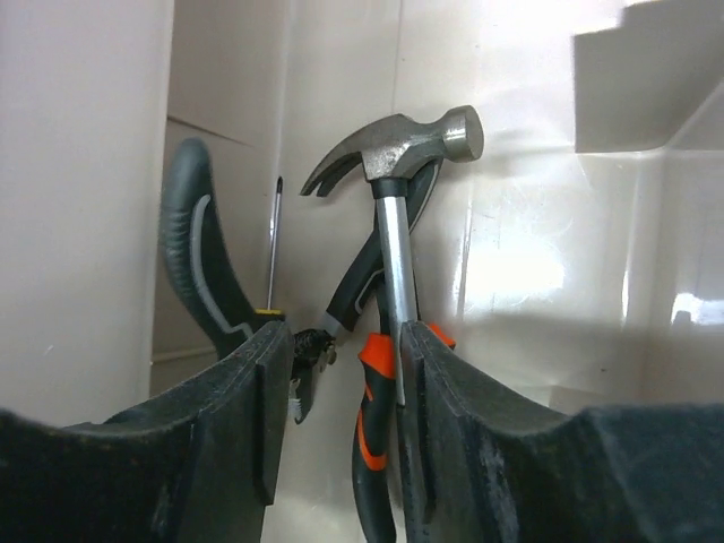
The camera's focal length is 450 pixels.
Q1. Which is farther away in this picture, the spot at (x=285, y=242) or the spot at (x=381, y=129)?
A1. Of the spot at (x=285, y=242) and the spot at (x=381, y=129), the more distant from the viewpoint is the spot at (x=285, y=242).

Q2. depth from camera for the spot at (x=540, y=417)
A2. Seen from the camera, the spot at (x=540, y=417) lies at a depth of 6.9 cm.

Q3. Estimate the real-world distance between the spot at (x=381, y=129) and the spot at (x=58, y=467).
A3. The 3D distance between the spot at (x=381, y=129) and the spot at (x=58, y=467) comes to 17.1 cm.

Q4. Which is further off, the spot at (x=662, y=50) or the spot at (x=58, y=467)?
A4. Between the spot at (x=662, y=50) and the spot at (x=58, y=467), the more distant from the lens is the spot at (x=662, y=50).

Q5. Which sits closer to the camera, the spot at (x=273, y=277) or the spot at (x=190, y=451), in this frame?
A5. Between the spot at (x=190, y=451) and the spot at (x=273, y=277), the nearer to the camera turns out to be the spot at (x=190, y=451).

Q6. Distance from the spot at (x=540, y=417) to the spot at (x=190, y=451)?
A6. As the crow flies, the spot at (x=190, y=451) to the spot at (x=540, y=417) is 5.2 cm.

